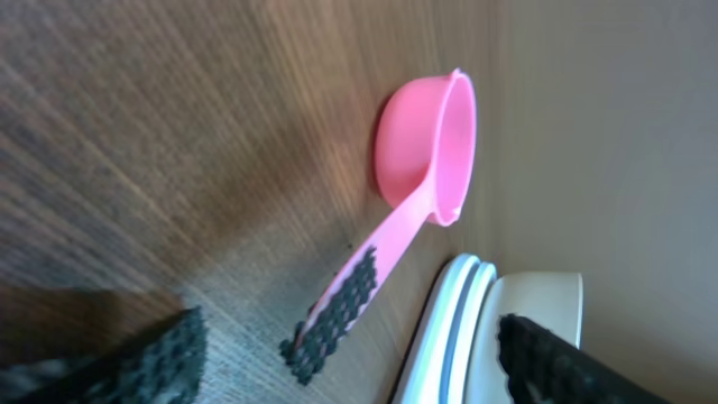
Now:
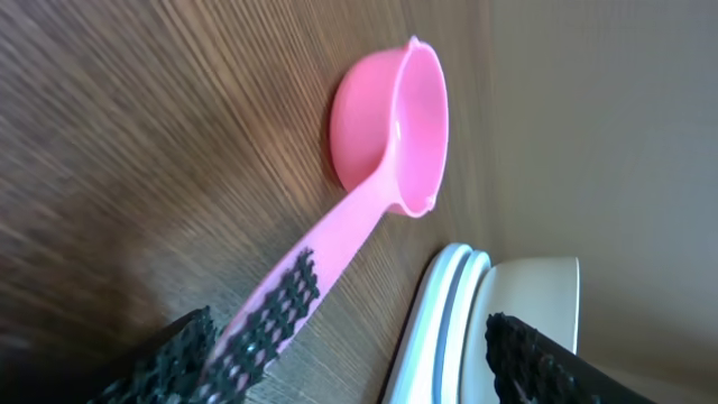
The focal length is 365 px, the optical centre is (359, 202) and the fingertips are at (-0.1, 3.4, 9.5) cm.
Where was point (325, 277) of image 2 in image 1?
[381, 271]
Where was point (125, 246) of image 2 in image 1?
[228, 234]
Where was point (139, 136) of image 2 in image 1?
[246, 144]
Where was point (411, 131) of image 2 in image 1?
[443, 149]
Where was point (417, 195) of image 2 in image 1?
[447, 207]
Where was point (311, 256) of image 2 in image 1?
[374, 252]
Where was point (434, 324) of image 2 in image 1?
[444, 329]
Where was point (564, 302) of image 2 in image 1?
[567, 316]
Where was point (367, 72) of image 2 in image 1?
[414, 98]
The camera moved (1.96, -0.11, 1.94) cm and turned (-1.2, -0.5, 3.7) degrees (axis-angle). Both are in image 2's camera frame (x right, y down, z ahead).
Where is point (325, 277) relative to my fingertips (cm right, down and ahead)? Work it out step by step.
Same point in image 1: (381, 271)
Lens distortion: small
Without the rotation = (381, 271) rotated by (1.2, 0.5, -3.7) degrees = (388, 261)
Parallax in x = 388 − 325 = 63 px
Pixels from centre = 388 − 359 = 29 px
Depth = (focal length × move right − pixels from centre × move ahead) ÷ parallax = (365 × 1.96 − 29 × 1.94) ÷ 63 = (715.4 − 56.26) ÷ 63 = 659.14 ÷ 63 = 10.5 cm
Right of the camera = (x − centre x) × depth ÷ focal length = (325 − 359) × 10.5 ÷ 365 = -1.0 cm
Down from the camera = (y − centre y) × depth ÷ focal length = (277 − 202) × 10.5 ÷ 365 = 2.2 cm
From the fingertips = (right, down, depth) − fingertips = (-1.0, 2.2, 10.5) − (-0.1, 3.4, 9.5) = (-0.9, -1.2, 1.0) cm
Would closing now pinch that exact spot? maybe
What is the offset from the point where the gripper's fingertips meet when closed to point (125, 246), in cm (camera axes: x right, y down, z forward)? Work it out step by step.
Same point in image 1: (228, 234)
Lens distortion: small
Without the rotation = (228, 234) rotated by (1.2, 0.5, -3.7) degrees = (234, 234)
Parallax in x = 234 − 125 = 109 px
Pixels from centre = 234 − 359 = -125 px
Depth = (focal length × move right − pixels from centre × move ahead) ÷ parallax = (365 × 1.96 − (-125) × 1.94) ÷ 109 = (715.4 − (-242.5)) ÷ 109 = 957.9 ÷ 109 = 8.8 cm
Right of the camera = (x − centre x) × depth ÷ focal length = (125 − 359) × 8.8 ÷ 365 = -5.6 cm
Down from the camera = (y − centre y) × depth ÷ focal length = (246 − 202) × 8.8 ÷ 365 = 1.1 cm
From the fingertips = (right, down, depth) − fingertips = (-5.6, 1.1, 8.8) − (-0.1, 3.4, 9.5) = (-5.5, -2.3, -0.7) cm
Would closing now pinch that exact spot? no
